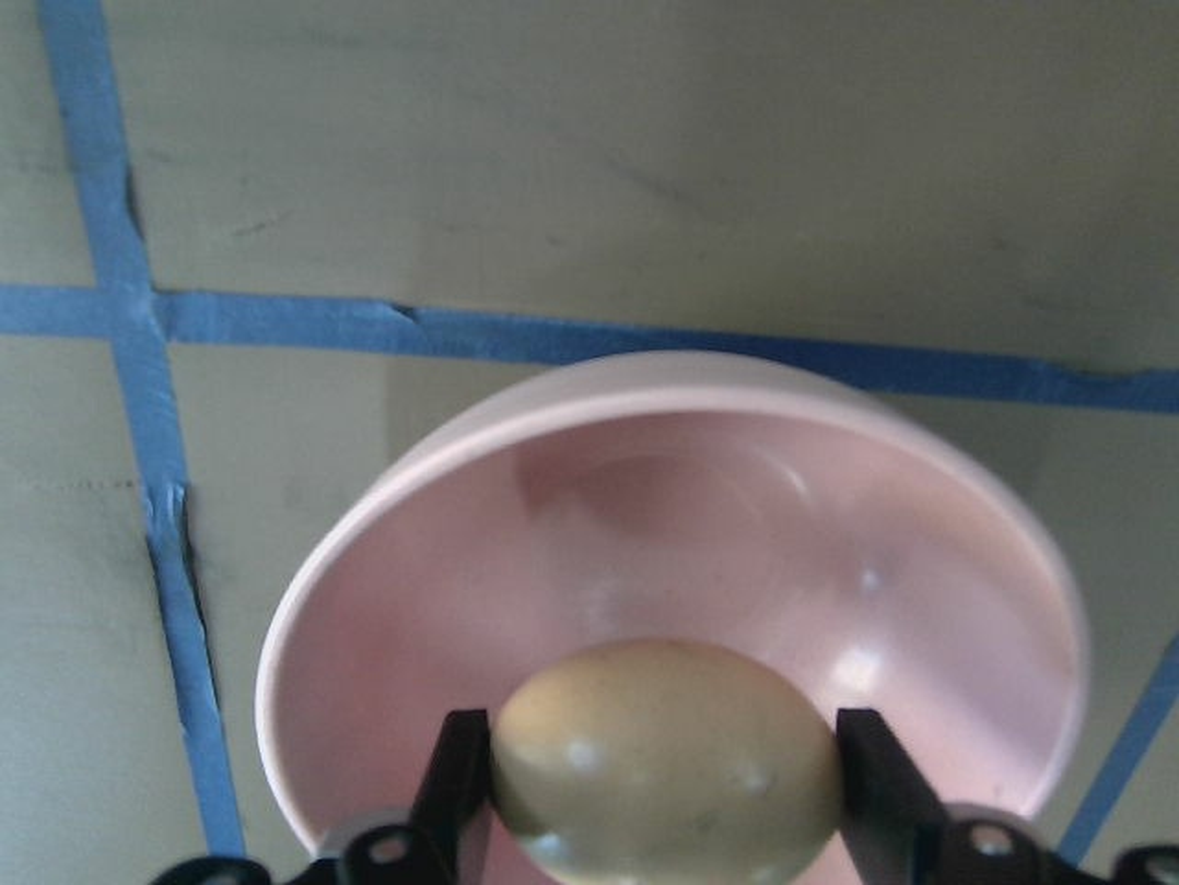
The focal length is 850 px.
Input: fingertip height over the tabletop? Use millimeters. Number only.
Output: 40
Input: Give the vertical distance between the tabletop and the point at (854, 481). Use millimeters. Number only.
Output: 21
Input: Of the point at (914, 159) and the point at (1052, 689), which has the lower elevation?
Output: point at (914, 159)
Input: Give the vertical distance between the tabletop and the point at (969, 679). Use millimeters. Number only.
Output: 37
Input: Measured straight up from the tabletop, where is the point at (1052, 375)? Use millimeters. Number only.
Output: 0
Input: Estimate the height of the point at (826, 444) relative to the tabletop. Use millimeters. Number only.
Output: 20
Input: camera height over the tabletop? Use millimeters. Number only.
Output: 150
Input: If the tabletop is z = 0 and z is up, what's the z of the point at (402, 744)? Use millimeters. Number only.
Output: 35
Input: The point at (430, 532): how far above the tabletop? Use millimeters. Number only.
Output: 22
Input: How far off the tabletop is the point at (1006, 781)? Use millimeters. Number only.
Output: 49
